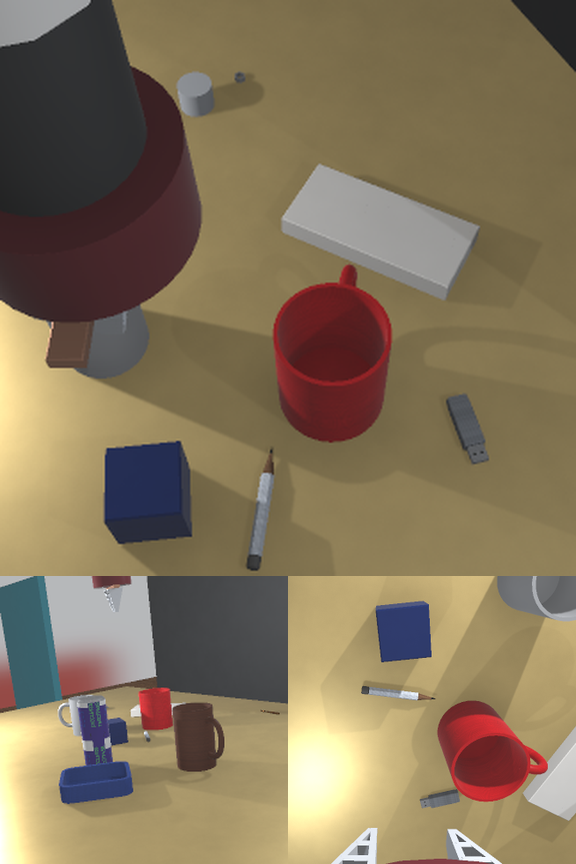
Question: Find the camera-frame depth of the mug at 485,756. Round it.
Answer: 17 inches

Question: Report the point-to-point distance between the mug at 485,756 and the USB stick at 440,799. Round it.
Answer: 3 inches

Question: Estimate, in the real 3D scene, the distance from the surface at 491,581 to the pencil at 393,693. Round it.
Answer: 6 inches

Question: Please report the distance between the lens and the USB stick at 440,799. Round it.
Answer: 18 inches

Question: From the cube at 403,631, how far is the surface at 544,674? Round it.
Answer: 7 inches

